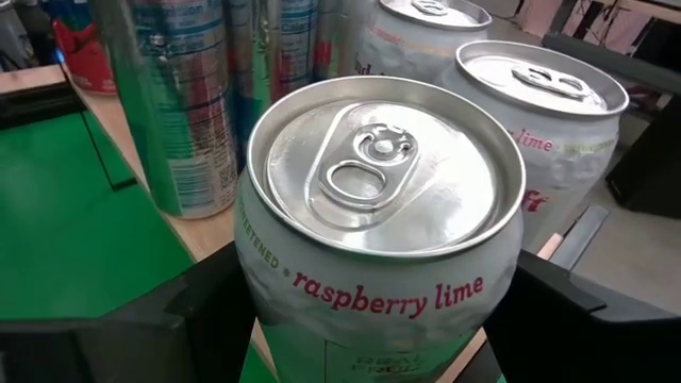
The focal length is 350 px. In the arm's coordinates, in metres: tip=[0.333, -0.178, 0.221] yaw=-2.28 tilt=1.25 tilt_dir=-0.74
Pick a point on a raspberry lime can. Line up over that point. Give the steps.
Raspberry lime can: at (383, 229)
Going straight down, the gripper lands at: (372, 247)
Gap right in the image ≈ -0.006 m, after correcting for the viewing angle (in raw pixels, the point is right of the landing spot)
Gap up in the image ≈ -0.029 m, after correcting for the viewing angle (in raw pixels, the point is above the landing spot)
Image right, in the arm's axes = (cos(yaw), sin(yaw)) = (cos(-2.28), sin(-2.28)) = (-0.651, -0.759)
Image up, in the arm's axes = (-sin(yaw), cos(yaw)) = (0.759, -0.651)
Move = gap right × image right + gap up × image up = -0.006 × (-0.651, -0.759) + (-0.029) × (0.759, -0.651) = (-0.018, 0.023) m
Target = tip + move = (0.333, -0.178) + (-0.018, 0.023) = (0.315, -0.155) m
Length of the move = √((-0.018)² + 0.023²) = 0.029 m
Lined up before the move (within 0.02 m)? 0.029 ≥ 0.02, so no
